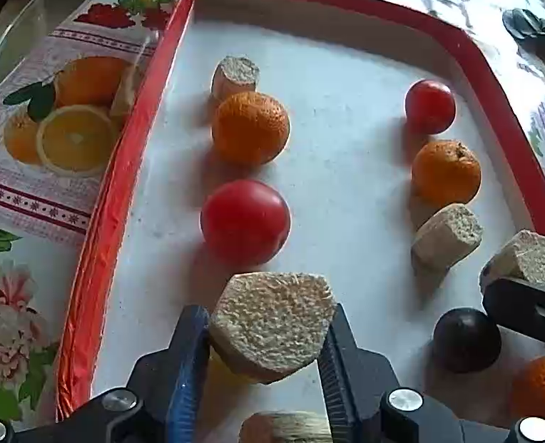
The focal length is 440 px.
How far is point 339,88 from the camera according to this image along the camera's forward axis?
9.83 inches

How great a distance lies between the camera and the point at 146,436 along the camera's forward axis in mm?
74

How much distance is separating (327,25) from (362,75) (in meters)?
0.051

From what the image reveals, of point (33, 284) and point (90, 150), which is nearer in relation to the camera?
point (33, 284)

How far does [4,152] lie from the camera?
0.575 ft

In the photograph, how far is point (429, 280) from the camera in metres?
0.184

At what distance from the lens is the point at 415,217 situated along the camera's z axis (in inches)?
8.04

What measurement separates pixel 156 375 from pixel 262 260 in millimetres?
75

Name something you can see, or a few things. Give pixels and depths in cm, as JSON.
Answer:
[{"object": "beige chunk", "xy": [272, 332], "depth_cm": 10.3}, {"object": "red tray", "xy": [110, 191], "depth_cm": 14.1}]

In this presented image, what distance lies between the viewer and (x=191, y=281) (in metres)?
0.159

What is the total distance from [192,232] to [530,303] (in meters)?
0.131

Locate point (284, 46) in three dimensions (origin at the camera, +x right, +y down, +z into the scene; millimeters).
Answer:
(8, -111, 263)

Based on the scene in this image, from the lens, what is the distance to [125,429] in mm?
73

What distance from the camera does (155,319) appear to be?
0.148m

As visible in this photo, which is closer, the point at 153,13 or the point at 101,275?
the point at 101,275

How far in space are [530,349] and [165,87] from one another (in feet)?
0.717

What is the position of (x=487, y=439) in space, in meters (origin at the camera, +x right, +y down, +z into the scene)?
(0.041, 0.042, 0.070)

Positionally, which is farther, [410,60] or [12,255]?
[410,60]
